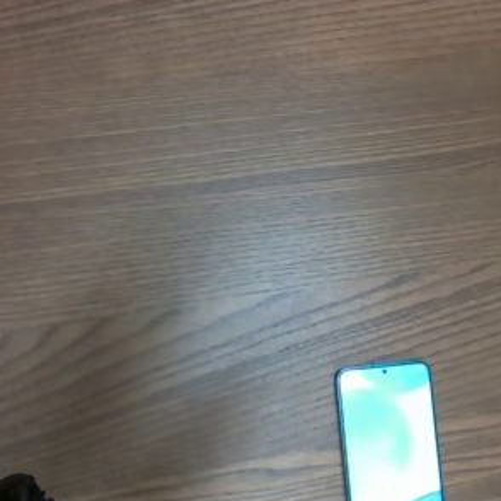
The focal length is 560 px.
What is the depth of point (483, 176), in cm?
46.7
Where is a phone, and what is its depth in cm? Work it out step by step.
Pixel: (384, 391)
Endpoints: (344, 474), (439, 465)
Apparent span = √((439 − 344)² + (474 − 465)²) = 95 px
Actual span ≈ 7.5 cm
Distance = focal length × actual span / apparent span = 560 × 7.5 / 95 = 44.2 cm
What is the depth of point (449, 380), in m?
0.445
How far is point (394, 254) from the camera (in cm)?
44.5
